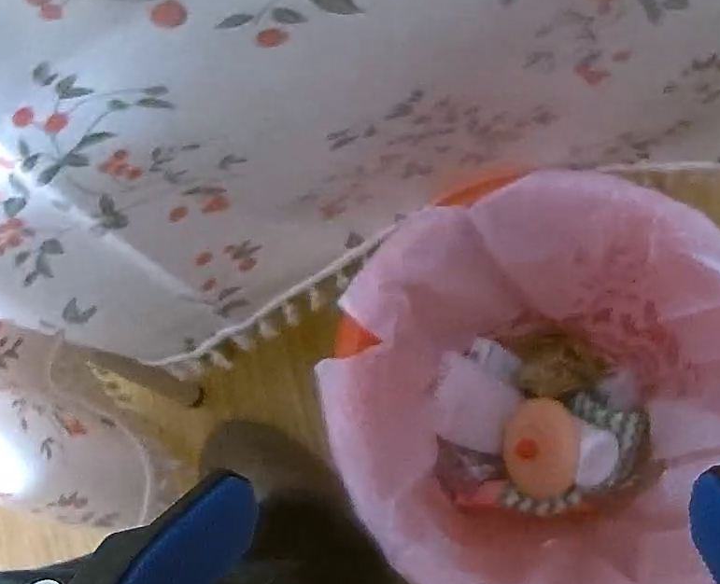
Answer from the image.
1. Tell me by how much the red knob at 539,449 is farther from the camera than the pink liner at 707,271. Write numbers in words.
sixteen centimetres
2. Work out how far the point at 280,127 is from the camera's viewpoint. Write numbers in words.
twenty-four centimetres
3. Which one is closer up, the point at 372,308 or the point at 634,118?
the point at 634,118
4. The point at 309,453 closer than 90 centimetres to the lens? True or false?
true
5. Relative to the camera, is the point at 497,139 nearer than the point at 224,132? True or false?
false
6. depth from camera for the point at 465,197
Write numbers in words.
thirty-nine centimetres
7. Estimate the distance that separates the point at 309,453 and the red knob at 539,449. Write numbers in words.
twenty-six centimetres
